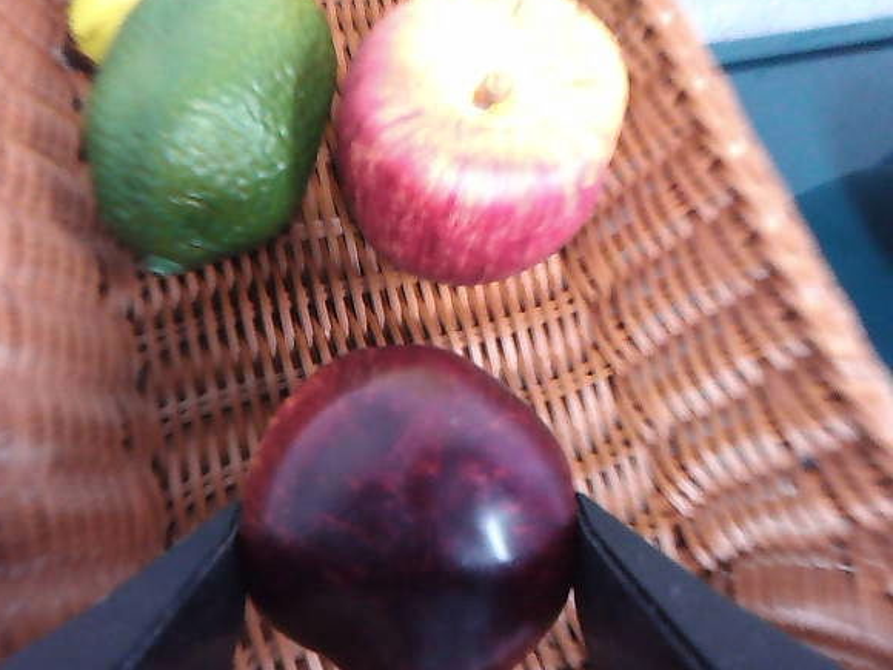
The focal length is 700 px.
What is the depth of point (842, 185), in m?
0.248
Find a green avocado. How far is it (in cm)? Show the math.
Location: (210, 102)
Edges: (86, 127), (324, 127)
Size in pixels = 324 − 86 = 238 px
Actual size ≈ 5.6 cm
Distance = focal length × actual size ÷ size in pixels = 700 × 5.6 ÷ 238 = 16.5 cm
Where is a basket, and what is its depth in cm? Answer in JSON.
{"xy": [94, 396], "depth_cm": 16.7}
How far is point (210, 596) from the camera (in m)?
0.097
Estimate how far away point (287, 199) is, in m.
0.176
